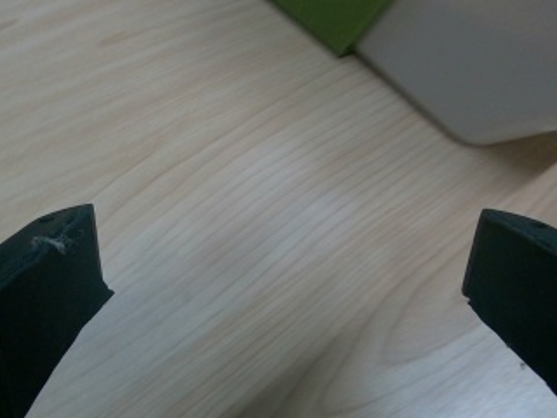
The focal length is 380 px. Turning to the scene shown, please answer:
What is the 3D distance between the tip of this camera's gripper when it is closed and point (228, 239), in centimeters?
5.0

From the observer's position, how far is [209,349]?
0.449 ft

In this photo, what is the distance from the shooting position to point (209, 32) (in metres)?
0.23

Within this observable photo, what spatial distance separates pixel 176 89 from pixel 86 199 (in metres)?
0.08

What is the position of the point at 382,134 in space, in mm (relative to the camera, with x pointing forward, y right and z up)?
(192, 51, 37)

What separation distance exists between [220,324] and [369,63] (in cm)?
16.5

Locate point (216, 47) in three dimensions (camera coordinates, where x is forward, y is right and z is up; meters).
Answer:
(0.219, -0.037, 0.095)

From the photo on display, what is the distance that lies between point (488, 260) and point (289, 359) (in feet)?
0.27

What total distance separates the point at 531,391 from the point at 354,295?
0.07m

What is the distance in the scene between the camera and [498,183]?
18.0cm

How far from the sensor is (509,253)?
0.07 meters

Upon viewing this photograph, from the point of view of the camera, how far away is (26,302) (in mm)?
62

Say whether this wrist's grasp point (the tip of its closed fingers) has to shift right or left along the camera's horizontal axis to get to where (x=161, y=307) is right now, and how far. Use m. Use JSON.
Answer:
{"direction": "left", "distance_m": 0.046}

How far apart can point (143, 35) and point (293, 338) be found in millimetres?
194

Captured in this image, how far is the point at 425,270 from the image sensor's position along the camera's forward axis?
0.16 meters

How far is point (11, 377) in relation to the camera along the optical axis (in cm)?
5.9

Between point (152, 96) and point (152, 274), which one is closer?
point (152, 274)

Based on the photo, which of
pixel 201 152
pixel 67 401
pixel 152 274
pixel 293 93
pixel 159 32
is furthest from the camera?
pixel 159 32

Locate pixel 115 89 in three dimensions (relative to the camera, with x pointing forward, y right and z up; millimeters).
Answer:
(199, -89, 65)

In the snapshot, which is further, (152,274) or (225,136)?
(225,136)

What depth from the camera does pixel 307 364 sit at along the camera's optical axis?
0.448 ft

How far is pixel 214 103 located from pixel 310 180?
0.07 m

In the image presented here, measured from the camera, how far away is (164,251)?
0.15 meters

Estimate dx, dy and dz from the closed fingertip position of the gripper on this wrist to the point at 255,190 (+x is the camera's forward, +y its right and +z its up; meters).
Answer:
(0.058, -0.011, 0.016)

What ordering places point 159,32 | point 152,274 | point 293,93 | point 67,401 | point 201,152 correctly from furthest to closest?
point 159,32
point 293,93
point 201,152
point 152,274
point 67,401

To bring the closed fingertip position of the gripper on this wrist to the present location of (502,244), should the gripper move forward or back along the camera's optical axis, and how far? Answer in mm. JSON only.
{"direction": "back", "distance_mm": 41}

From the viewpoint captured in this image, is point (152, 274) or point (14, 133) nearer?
point (152, 274)
